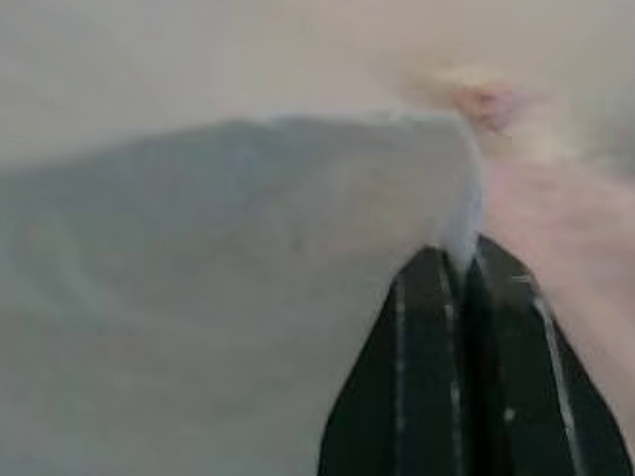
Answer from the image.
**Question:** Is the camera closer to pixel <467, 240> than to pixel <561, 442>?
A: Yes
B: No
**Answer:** B

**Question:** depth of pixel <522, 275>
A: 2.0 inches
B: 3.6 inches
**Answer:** B

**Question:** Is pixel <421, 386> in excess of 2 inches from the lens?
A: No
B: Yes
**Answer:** B

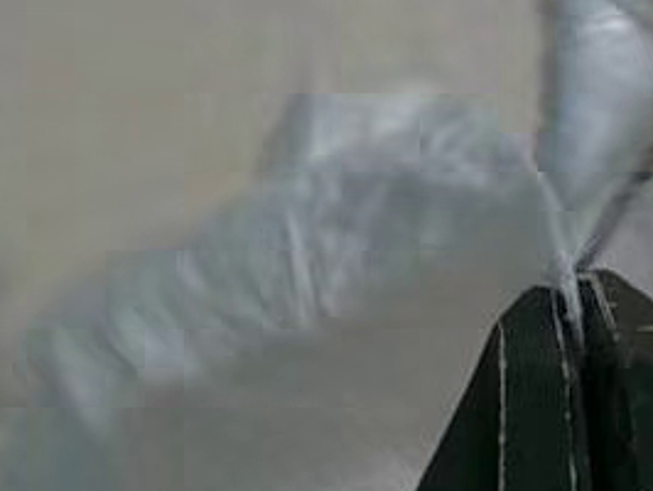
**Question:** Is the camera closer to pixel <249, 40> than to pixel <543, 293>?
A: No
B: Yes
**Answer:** A

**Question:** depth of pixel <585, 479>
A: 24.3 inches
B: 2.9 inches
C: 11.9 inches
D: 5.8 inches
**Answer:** B

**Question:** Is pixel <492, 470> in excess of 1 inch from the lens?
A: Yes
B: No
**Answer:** A

